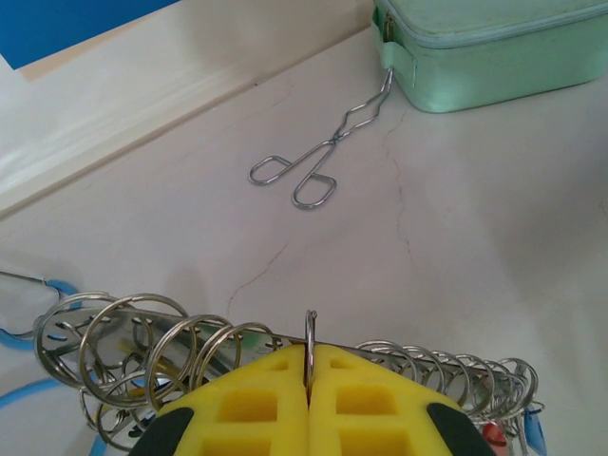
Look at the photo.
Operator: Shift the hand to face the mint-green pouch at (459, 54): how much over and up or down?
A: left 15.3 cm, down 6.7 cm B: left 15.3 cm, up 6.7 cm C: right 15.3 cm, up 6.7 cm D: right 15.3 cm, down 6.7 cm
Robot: C
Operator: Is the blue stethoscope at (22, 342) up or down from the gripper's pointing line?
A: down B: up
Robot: A
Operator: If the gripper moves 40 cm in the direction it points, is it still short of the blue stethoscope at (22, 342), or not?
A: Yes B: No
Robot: B
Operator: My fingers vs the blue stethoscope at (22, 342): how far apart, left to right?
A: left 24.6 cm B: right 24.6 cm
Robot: A
